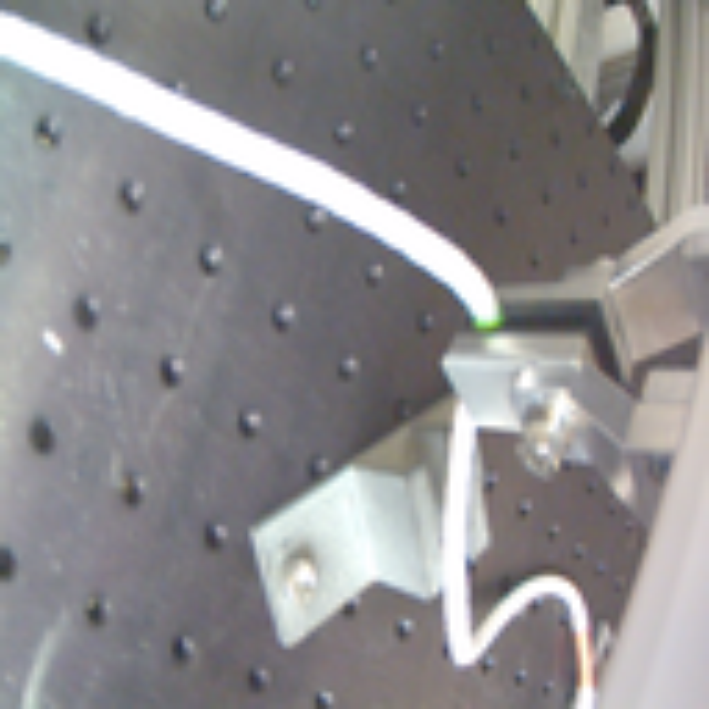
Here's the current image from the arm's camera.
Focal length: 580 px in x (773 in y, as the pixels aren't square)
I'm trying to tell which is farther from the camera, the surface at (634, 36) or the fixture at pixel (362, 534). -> Between the fixture at pixel (362, 534) and the surface at (634, 36), the one that lies farther from the camera is the surface at (634, 36).
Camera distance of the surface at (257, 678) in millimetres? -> In this image, the depth of the surface at (257, 678) is roughly 157 millimeters.
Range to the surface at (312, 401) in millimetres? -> The range from the camera to the surface at (312, 401) is 168 millimeters.
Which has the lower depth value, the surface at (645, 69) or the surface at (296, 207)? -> Looking at the surface at (645, 69) and the surface at (296, 207), what sits nearer the lens is the surface at (296, 207).
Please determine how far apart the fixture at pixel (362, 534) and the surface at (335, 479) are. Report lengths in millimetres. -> Measured point to point, the fixture at pixel (362, 534) and the surface at (335, 479) are 17 millimeters apart.
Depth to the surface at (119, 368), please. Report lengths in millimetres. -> The surface at (119, 368) is at a depth of 135 millimeters.
